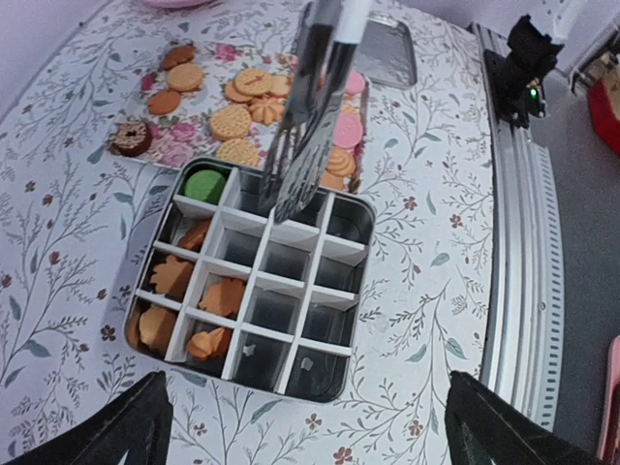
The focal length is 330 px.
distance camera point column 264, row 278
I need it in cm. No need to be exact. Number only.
26

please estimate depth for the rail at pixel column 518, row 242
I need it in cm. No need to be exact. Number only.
37

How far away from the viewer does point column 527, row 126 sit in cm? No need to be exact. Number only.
46

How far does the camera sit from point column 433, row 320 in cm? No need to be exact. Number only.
32

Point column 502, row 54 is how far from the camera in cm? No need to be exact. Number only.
55

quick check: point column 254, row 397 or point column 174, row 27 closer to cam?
point column 254, row 397

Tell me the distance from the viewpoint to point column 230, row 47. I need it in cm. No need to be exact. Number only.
40

